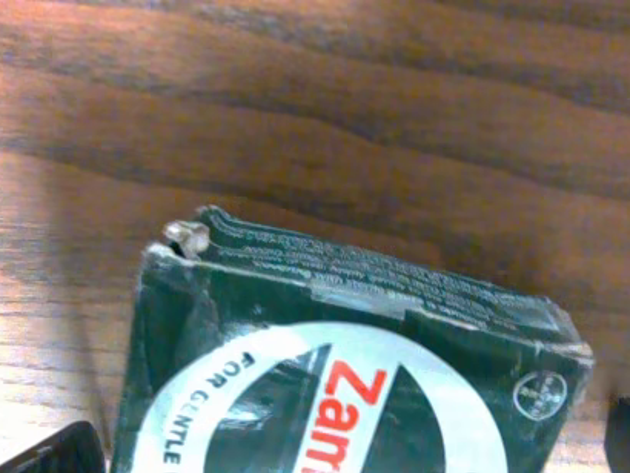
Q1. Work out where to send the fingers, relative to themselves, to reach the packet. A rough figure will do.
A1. Right 0 in, up 1 in and back 1 in.

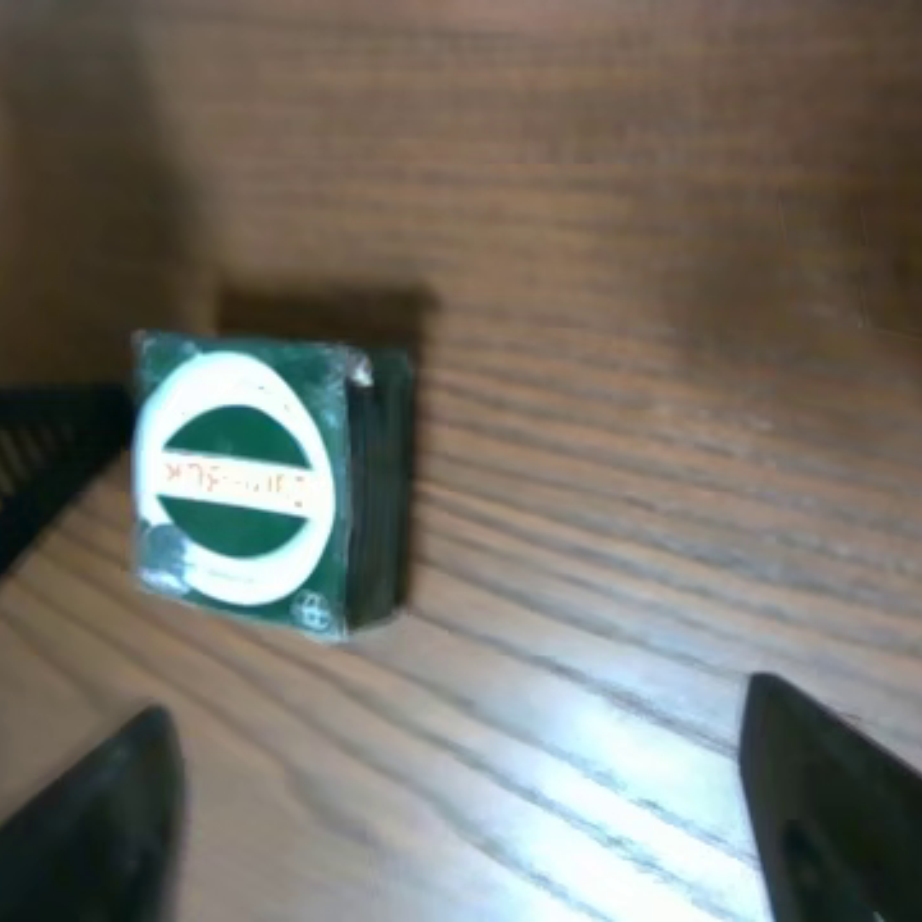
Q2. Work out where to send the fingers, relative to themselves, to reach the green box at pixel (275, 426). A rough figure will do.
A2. Left 1 in, up 0 in and forward 4 in.

